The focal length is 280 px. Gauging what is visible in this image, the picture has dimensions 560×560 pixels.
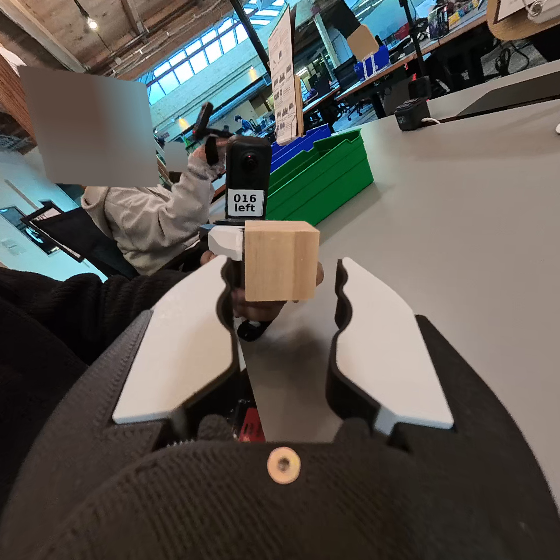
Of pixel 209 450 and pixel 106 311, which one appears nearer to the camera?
pixel 209 450

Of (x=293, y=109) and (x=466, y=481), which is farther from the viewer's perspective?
(x=293, y=109)

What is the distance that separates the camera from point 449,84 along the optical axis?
6.984 ft

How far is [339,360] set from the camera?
3.00 inches

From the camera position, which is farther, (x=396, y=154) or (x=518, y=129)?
(x=396, y=154)

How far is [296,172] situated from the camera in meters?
0.682

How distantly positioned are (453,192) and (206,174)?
2.487 feet

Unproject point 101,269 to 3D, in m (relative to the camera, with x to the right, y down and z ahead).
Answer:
(-0.773, -0.053, 1.220)

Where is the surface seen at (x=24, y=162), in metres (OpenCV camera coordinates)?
(-4.478, -2.094, 4.911)

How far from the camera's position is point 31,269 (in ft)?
12.130

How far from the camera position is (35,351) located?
0.965ft

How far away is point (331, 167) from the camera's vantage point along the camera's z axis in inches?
19.46

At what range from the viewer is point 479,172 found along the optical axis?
1.187 feet

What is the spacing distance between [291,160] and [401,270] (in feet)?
1.558

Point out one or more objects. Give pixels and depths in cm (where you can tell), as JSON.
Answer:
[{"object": "blue bin", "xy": [298, 144]}, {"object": "cube", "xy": [281, 260], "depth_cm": 14.0}, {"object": "grey hoodie", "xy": [149, 222], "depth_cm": 97.9}, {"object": "sign stand", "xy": [285, 88], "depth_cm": 118.3}]

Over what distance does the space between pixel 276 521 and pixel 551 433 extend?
179mm

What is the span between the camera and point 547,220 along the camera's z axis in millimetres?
243

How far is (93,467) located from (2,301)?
1.182 ft
